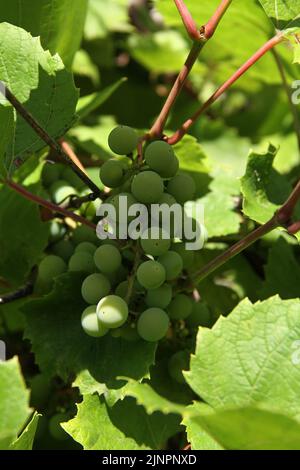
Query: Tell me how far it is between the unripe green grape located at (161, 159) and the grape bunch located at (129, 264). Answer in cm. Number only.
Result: 5.0
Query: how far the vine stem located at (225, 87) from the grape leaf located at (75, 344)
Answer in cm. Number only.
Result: 12.9
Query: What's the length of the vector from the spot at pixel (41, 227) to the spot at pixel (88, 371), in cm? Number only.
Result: 8.6
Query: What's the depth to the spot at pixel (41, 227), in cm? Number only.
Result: 49.3
